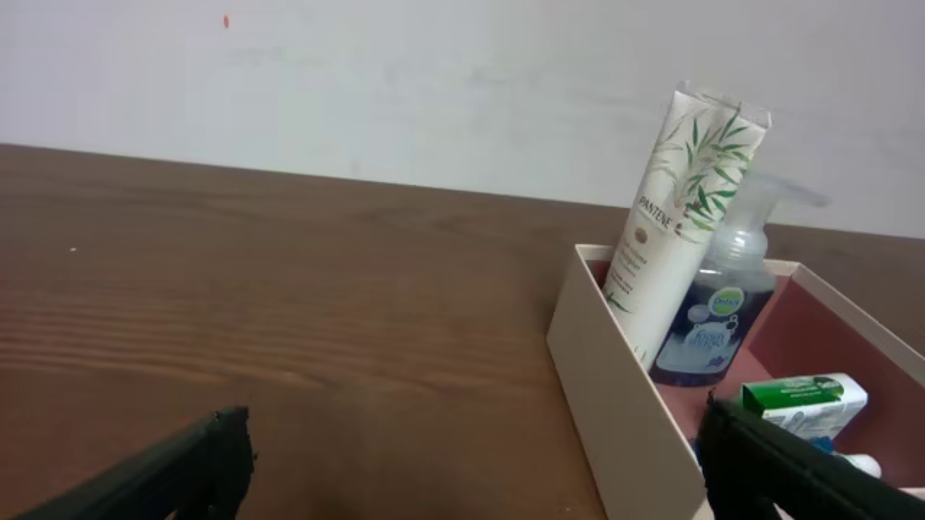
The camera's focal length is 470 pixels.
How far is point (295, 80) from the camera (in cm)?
53.3
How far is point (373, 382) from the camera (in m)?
0.32
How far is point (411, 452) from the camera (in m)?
0.28
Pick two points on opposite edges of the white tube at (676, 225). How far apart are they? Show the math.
True span ≈ 4.7 cm
Edge pixels: (635, 205), (707, 241)
Apparent span = √((707 - 635)² + (241 - 205)²) = 80 px
